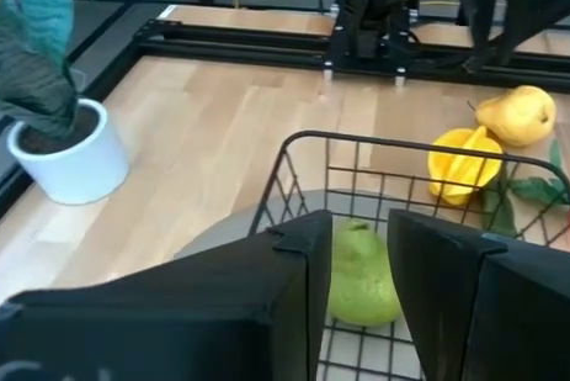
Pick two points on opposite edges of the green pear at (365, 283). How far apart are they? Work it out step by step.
Actual size ≈ 8.3 cm
Edges: (365, 222), (365, 326)
Size in the image = 326 − 222 = 104 px
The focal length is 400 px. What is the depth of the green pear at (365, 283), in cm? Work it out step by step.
Depth = focal length × actual size / size in the image = 400 × 8.3 / 104 = 31.9 cm
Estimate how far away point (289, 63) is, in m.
0.614
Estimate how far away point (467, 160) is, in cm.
41.0
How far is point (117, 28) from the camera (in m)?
2.450
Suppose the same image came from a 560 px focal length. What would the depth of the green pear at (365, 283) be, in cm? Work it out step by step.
Depth = focal length × actual size / size in the image = 560 × 8.3 / 104 = 44.7 cm
